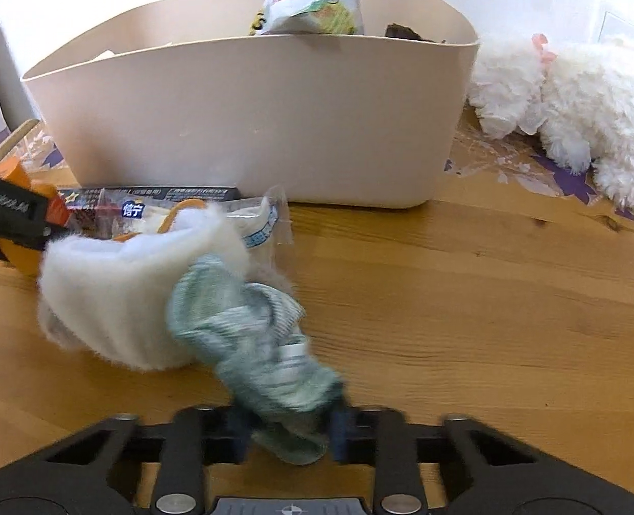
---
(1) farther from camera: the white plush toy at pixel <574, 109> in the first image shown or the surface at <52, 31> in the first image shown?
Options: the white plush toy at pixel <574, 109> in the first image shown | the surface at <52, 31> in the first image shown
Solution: the surface at <52, 31> in the first image shown
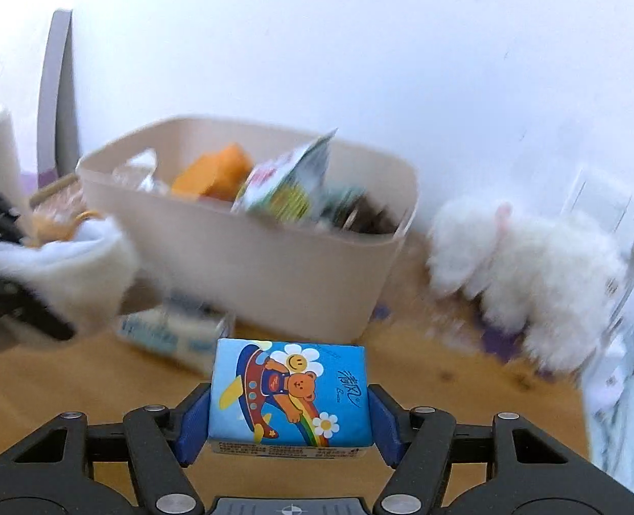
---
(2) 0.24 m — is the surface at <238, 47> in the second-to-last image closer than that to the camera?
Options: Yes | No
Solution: Yes
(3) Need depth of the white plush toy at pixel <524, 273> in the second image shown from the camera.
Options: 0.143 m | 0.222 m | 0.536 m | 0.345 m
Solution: 0.345 m
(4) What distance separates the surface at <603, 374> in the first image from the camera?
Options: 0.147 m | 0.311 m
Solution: 0.147 m
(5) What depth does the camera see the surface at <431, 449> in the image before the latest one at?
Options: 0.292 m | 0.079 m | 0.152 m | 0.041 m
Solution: 0.079 m
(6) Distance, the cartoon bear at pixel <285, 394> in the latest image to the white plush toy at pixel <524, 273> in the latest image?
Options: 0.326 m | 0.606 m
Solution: 0.326 m
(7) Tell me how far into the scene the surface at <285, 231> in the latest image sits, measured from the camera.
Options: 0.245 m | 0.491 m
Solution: 0.245 m
